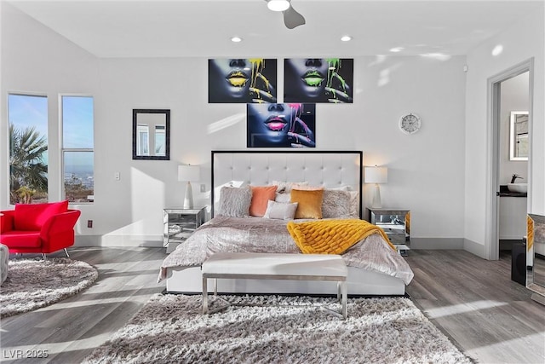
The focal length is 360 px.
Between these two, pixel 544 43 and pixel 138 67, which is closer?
pixel 544 43

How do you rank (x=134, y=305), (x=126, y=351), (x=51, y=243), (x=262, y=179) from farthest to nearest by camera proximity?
1. (x=262, y=179)
2. (x=51, y=243)
3. (x=134, y=305)
4. (x=126, y=351)

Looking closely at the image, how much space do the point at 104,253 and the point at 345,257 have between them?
11.3 feet

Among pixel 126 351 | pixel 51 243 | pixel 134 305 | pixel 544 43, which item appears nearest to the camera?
pixel 126 351

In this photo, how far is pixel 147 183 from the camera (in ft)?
17.9

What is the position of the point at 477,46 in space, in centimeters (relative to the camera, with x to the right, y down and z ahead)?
(280, -185, 493)

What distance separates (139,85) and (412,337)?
16.1ft

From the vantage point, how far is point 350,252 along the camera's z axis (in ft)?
10.7

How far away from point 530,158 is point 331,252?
95.3 inches

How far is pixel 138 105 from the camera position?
545 centimetres

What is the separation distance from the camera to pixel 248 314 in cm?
278

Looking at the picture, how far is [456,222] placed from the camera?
5.36 metres

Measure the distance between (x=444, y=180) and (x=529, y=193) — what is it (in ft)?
5.11

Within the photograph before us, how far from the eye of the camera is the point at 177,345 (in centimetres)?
228

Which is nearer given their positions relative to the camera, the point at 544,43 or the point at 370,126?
the point at 544,43

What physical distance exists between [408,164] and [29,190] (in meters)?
5.83

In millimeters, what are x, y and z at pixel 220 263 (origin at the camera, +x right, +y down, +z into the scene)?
(-405, 632, 2789)

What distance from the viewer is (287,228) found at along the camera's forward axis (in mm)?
3436

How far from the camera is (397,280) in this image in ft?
10.6

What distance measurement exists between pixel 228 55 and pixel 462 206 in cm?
411

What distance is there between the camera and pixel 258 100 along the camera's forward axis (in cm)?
539

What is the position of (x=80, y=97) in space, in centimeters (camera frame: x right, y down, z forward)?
(-301, -132, 566)
